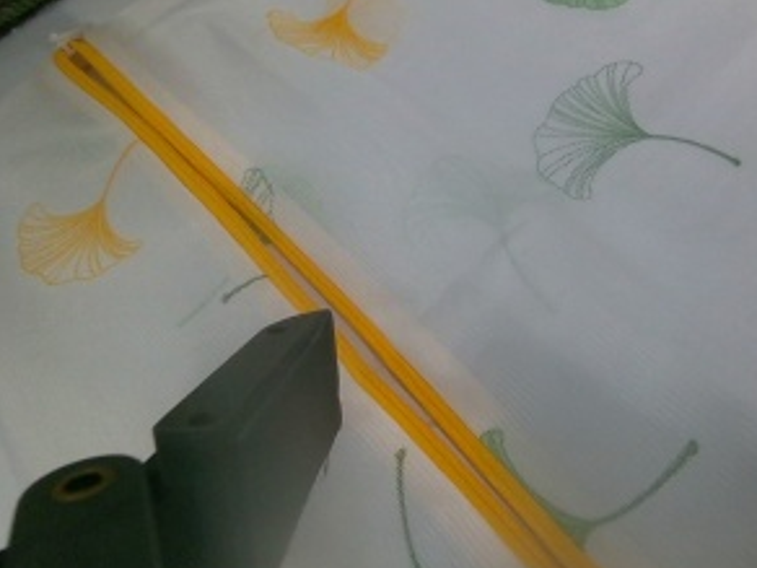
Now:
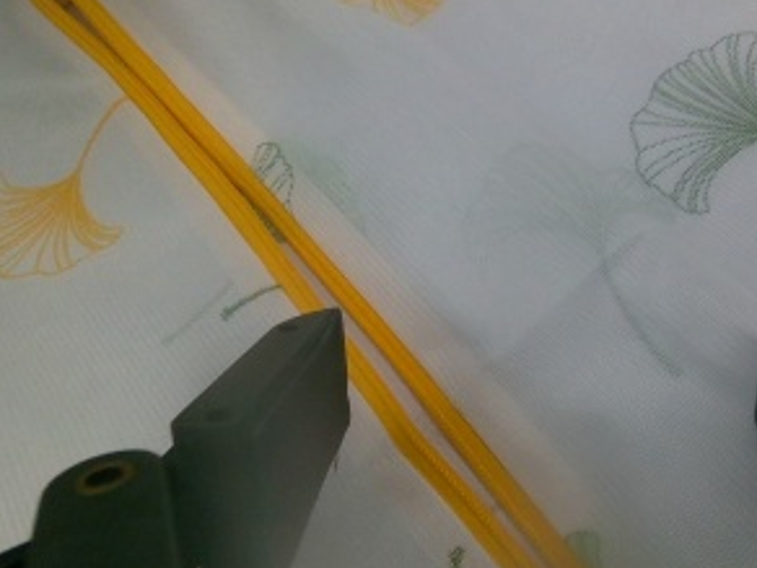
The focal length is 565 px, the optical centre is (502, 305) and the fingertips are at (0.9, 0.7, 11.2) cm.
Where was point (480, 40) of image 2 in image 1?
[417, 78]
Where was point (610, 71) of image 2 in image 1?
[518, 97]
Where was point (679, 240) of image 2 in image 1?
[566, 220]
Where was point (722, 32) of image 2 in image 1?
[603, 62]
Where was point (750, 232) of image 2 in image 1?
[622, 211]
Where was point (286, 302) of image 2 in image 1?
[272, 287]
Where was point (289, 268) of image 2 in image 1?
[273, 262]
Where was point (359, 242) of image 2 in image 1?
[325, 239]
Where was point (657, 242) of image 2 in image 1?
[551, 223]
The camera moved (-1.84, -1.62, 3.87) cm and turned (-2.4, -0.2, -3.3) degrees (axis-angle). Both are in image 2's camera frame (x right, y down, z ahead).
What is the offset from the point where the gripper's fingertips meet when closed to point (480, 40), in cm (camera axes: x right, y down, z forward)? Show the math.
Same point in image 1: (417, 78)
Lens distortion: small
Without the rotation = (417, 78) rotated by (2.4, 0.2, 3.3) degrees = (432, 46)
Shift in x = 432 - 480 = -48 px
Pixels from centre = 432 - 502 = -70 px
Depth = (focal length * move right - pixels from centre * move ahead) / shift = (565 * (-1.84) - (-70) * 3.87) / (-48) = (-1039.6 - (-270.9)) / (-48) = -768.7 / (-48) = 16.0 cm
Right of the camera = (x - centre x) * depth / focal length = (480 - 502) * 16.0 / 565 = -0.6 cm
Down from the camera = (y - centre y) * depth / focal length = (40 - 305) * 16.0 / 565 = -7.5 cm
Offset = (right, down, depth) - fingertips = (-0.6, -7.5, 16.0) - (0.9, 0.7, 11.2) = (-1.5, -8.2, 4.8) cm
Would closing now pinch that exact spot? no
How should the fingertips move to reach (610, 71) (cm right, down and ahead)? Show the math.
Same point in image 1: (518, 97)
Lens distortion: small
Without the rotation = (518, 97) rotated by (2.4, 0.2, 3.3) degrees = (533, 71)
Shift in x = 533 - 610 = -77 px
Pixels from centre = 533 - 502 = 31 px
Depth = (focal length * move right - pixels from centre * move ahead) / shift = (565 * (-1.84) - 31 * 3.87) / (-77) = (-1039.6 - 119.97) / (-77) = -1159.57 / (-77) = 15.1 cm
Right of the camera = (x - centre x) * depth / focal length = (610 - 502) * 15.1 / 565 = 2.9 cm
Down from the camera = (y - centre y) * depth / focal length = (71 - 305) * 15.1 / 565 = -6.3 cm
Offset = (right, down, depth) - fingertips = (2.9, -6.3, 15.1) - (0.9, 0.7, 11.2) = (2.0, -7.0, 3.9) cm
Would closing now pinch that exact spot? no
